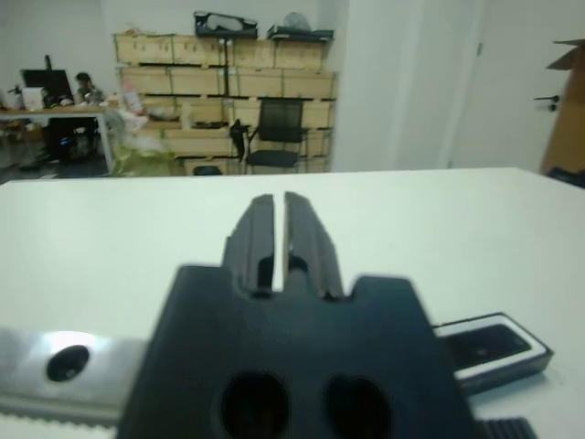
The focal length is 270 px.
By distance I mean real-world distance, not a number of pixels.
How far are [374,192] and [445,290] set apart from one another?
33.1 centimetres

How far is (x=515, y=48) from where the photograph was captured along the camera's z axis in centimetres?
203.9

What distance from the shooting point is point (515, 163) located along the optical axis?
2.116 metres

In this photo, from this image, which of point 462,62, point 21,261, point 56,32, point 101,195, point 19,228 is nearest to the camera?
point 21,261

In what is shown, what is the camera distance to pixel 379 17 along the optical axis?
7.715 feet

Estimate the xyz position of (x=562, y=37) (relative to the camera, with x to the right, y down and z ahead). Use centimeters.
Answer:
(193.5, -123.5, 169.4)

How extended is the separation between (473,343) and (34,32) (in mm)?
4526

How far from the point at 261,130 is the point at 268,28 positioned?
1.190m

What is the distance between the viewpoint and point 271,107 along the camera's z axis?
2404mm

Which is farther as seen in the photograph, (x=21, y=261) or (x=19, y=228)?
(x=19, y=228)

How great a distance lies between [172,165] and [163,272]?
229.1 cm

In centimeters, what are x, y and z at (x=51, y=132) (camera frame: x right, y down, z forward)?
(-263.7, -103.7, 313.0)

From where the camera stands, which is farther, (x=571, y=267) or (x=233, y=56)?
(x=233, y=56)

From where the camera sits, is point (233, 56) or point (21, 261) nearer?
point (21, 261)

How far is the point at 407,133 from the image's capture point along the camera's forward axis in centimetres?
278.4

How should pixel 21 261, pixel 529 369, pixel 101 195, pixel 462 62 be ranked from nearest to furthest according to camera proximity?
1. pixel 529 369
2. pixel 21 261
3. pixel 101 195
4. pixel 462 62

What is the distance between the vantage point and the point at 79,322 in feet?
0.805

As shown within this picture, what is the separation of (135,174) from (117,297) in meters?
2.244

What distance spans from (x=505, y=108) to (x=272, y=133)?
193.7 cm

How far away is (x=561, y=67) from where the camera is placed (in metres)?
1.698

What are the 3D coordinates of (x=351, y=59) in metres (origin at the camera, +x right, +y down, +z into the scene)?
(0.687, -1.472, 2.468)

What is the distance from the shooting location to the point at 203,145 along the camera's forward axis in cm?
256.0

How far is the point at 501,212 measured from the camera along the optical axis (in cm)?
50.5
